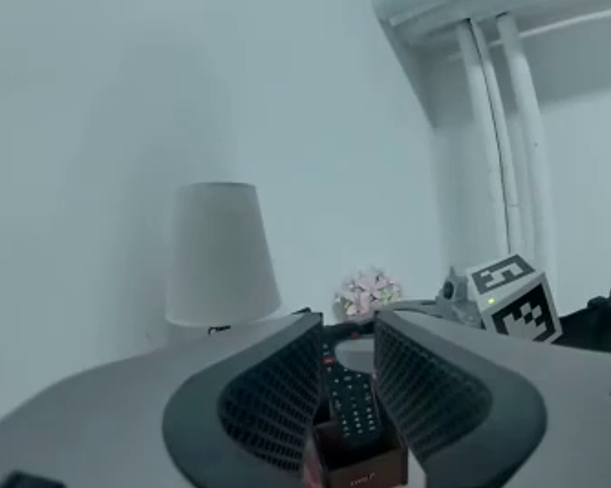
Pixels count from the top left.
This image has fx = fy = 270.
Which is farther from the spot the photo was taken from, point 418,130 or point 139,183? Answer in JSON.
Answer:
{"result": "point 418,130"}
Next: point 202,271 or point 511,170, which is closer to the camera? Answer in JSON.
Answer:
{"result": "point 202,271"}
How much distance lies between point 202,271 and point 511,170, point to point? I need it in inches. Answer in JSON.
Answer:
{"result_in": 44.7}
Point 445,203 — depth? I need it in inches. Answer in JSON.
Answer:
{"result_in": 50.4}
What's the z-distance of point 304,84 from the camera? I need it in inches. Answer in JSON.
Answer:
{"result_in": 25.3}
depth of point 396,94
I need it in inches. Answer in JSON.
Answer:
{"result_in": 39.1}
